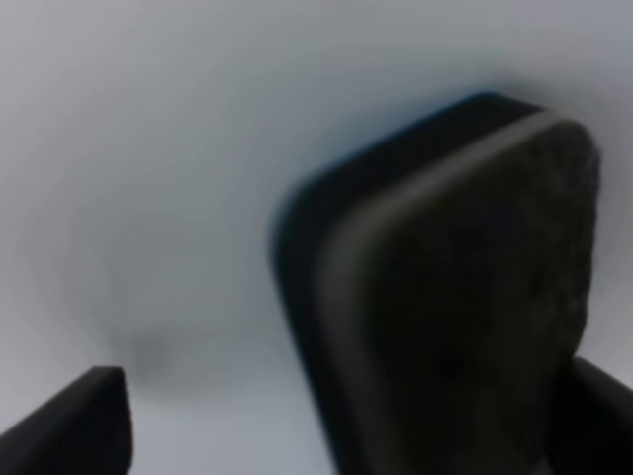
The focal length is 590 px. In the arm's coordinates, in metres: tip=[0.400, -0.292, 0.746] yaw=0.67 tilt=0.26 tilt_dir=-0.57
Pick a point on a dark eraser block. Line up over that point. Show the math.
Dark eraser block: pixel (454, 296)
Going straight down, the gripper lands at: (330, 347)
Offset right in the picture ≈ 0.016 m
Offset up in the picture ≈ 0.033 m
Picture right, in the arm's axes = (cos(yaw), sin(yaw)) = (cos(0.67), sin(0.67)) = (0.784, 0.621)
Picture up, in the arm's axes = (-sin(yaw), cos(yaw)) = (-0.621, 0.784)
Move = offset right · picture right + offset up · picture up = 0.016 · (0.784, 0.621) + 0.033 · (-0.621, 0.784) = (-0.008, 0.036) m
Goal = tip + move = (0.400, -0.292) + (-0.008, 0.036) = (0.392, -0.256) m
Length of the move = √((-0.008)² + 0.036²) = 0.037 m
Lined up already (within 0.02 m)? 0.037 ≥ 0.02, so no
